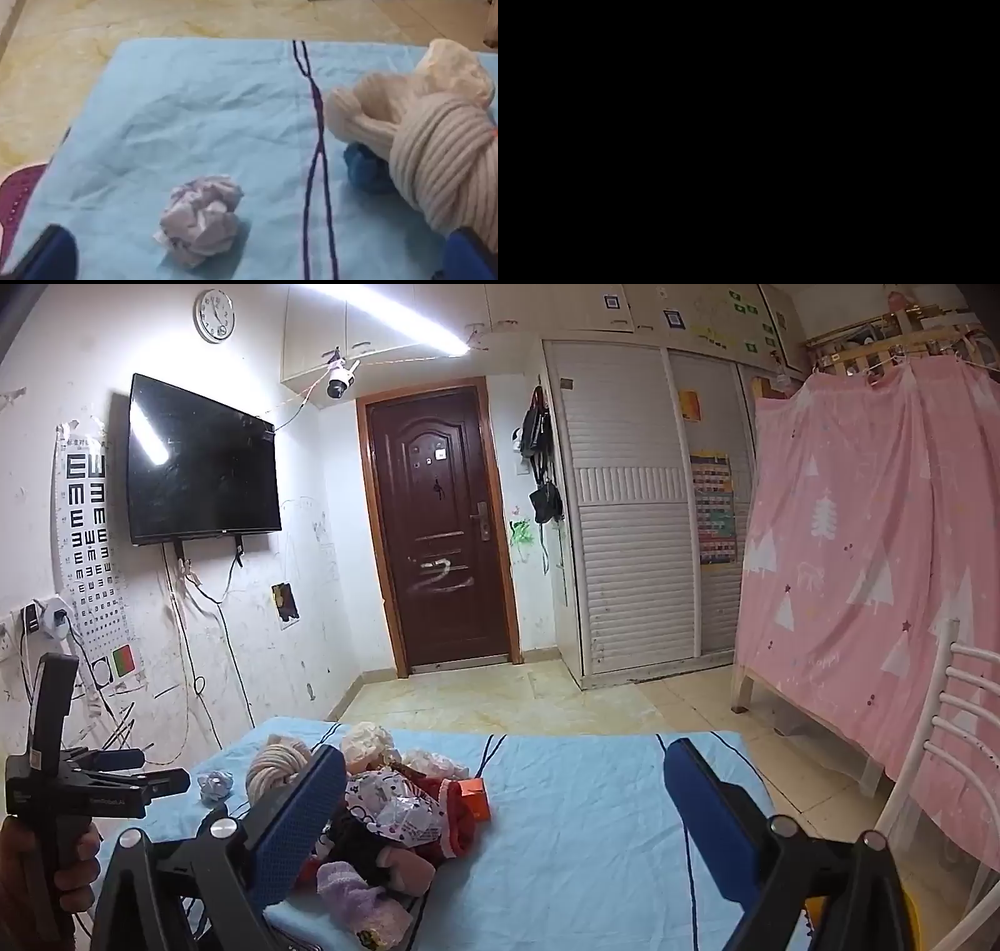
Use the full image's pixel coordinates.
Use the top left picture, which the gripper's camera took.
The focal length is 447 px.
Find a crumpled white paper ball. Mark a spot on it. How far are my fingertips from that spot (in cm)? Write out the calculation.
Where the fingertips would meet: at (260, 229), depth ≈ 13.1 cm
Crumpled white paper ball: at (201, 221), depth ≈ 17.9 cm
Ahead = object depth - fingertip depth = 17.9 - 13.1 = 4.8 cm
Right of the fingertips ≈ -2.4 cm
Down from the fingertips ≈ 1.0 cm
Distance = √(ahead² + right² + down²) = √(4.8² + (-2.4)² + 1.0²) = 5.5 cm
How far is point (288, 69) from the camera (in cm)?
30.1
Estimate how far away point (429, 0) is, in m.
2.183
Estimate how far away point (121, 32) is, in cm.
187.4
